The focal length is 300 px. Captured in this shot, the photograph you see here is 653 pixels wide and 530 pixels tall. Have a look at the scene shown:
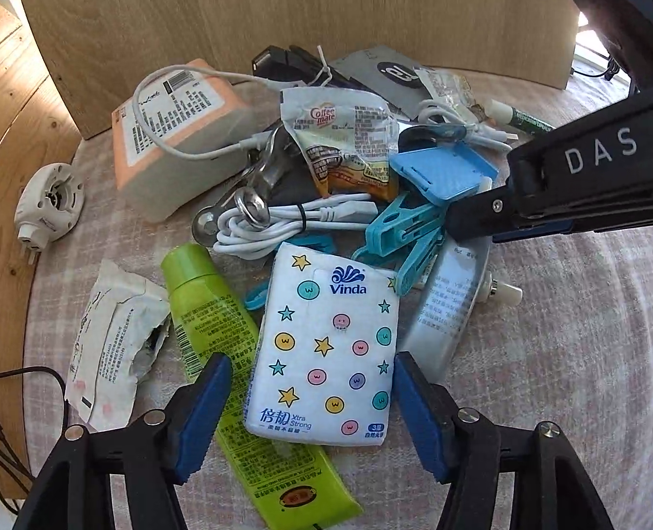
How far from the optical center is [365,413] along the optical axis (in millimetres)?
98

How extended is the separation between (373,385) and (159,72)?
0.641ft

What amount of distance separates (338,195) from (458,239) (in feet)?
0.196

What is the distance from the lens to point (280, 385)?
0.312 feet

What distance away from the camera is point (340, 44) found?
203mm

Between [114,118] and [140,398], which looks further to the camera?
[114,118]

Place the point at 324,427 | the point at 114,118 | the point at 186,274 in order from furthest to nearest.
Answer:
1. the point at 114,118
2. the point at 186,274
3. the point at 324,427

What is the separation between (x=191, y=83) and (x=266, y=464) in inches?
8.63

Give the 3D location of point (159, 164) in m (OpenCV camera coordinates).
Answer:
(-0.084, -0.052, 0.129)

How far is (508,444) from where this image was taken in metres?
0.061

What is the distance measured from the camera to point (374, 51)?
0.193 meters

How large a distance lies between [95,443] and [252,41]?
0.897ft

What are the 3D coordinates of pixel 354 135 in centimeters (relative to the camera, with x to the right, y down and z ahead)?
(1.4, -6.2, 13.3)

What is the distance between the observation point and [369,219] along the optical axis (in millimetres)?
138

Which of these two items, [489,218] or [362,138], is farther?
[362,138]

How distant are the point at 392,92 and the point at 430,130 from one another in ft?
0.144

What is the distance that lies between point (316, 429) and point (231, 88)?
177mm

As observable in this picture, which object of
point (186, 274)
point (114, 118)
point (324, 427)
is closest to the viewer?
point (324, 427)

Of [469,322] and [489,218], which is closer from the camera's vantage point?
[489,218]

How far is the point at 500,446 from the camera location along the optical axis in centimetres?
5.8

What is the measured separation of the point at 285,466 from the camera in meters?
0.107

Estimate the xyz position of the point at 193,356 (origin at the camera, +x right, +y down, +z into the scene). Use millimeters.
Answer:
(-59, 41, 120)

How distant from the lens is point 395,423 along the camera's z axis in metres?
0.119
